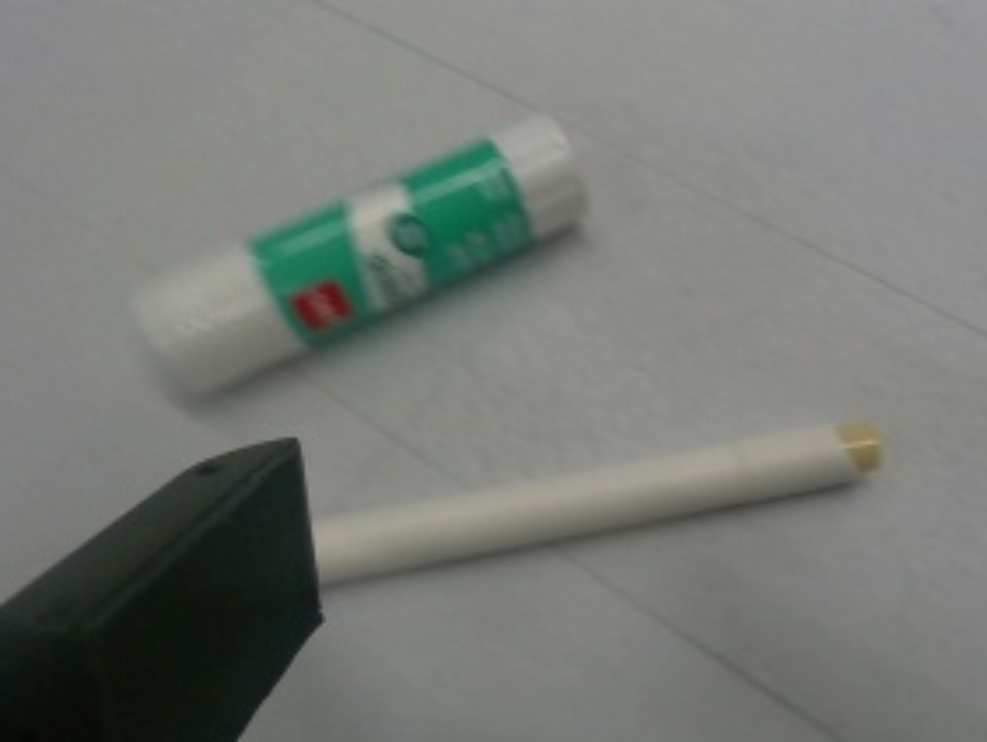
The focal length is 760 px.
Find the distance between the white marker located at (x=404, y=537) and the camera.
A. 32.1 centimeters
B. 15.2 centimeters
B
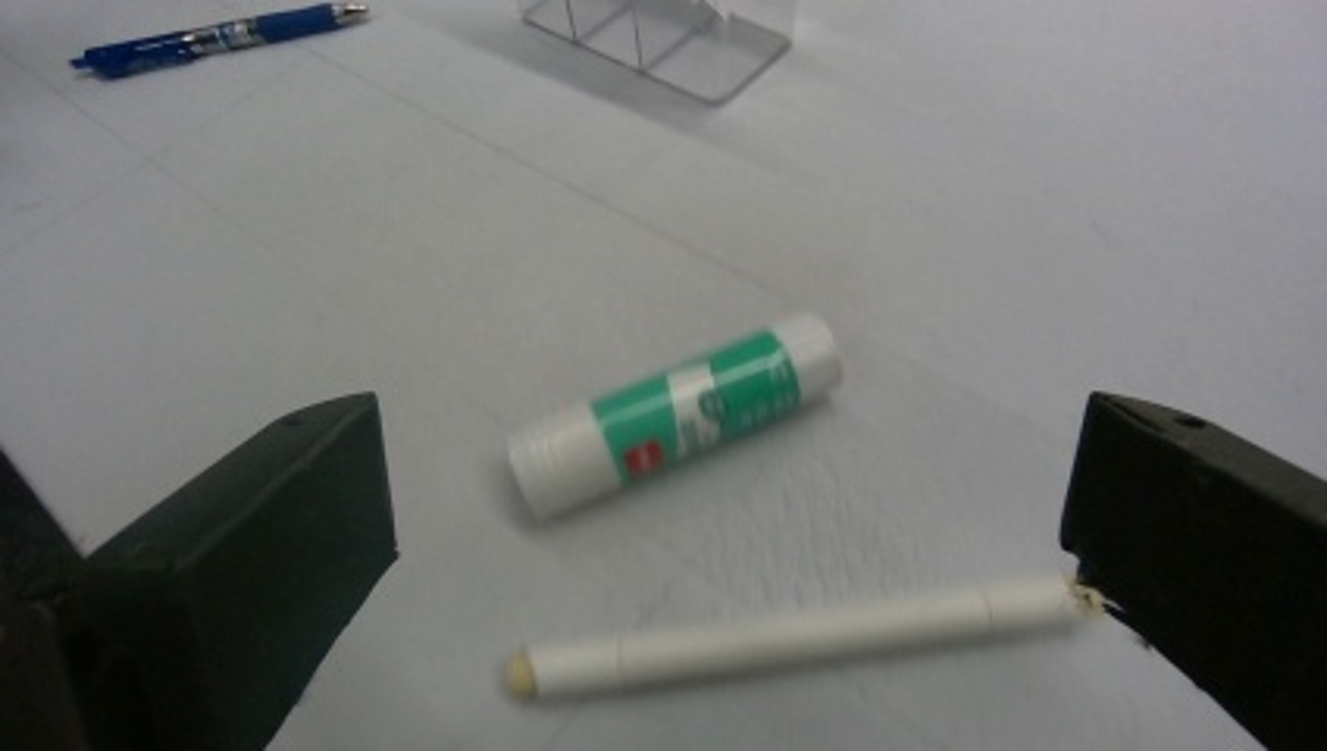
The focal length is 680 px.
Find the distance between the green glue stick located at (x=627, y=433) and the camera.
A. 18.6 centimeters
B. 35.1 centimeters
A
